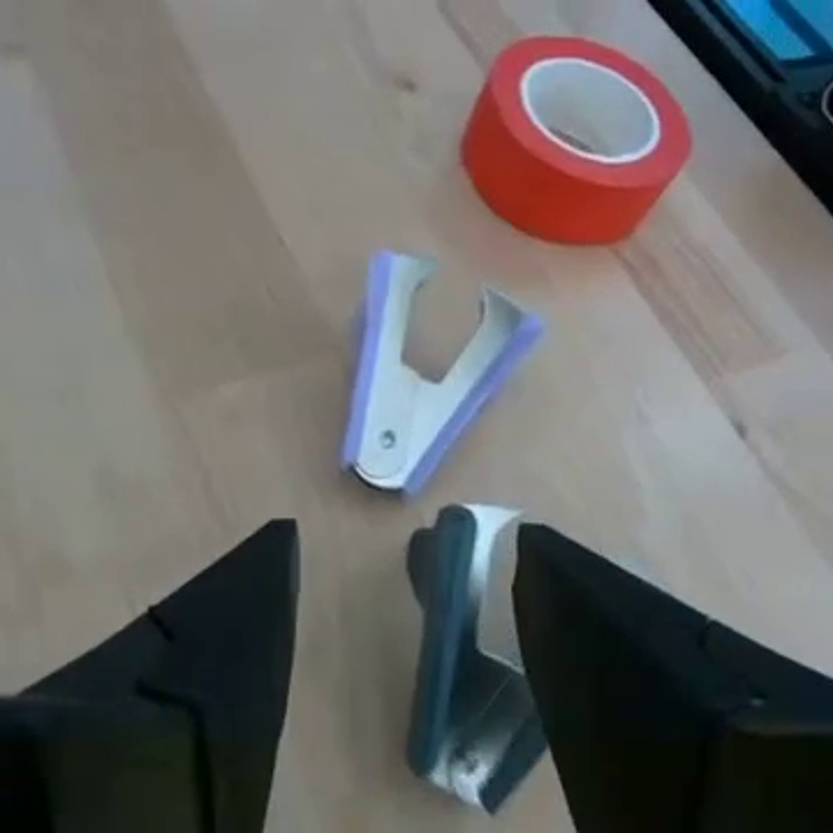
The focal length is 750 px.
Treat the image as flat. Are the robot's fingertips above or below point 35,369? Below.
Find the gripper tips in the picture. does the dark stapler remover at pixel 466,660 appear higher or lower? Lower.
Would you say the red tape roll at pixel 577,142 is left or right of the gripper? right
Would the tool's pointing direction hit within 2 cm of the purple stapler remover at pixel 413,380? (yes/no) Yes.
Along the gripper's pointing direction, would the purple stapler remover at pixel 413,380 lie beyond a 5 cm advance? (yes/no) Yes.
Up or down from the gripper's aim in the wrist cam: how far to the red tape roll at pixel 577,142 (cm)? up by 5.8
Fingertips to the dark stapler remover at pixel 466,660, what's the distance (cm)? 3.5
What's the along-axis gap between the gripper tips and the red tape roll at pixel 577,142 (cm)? 14.3
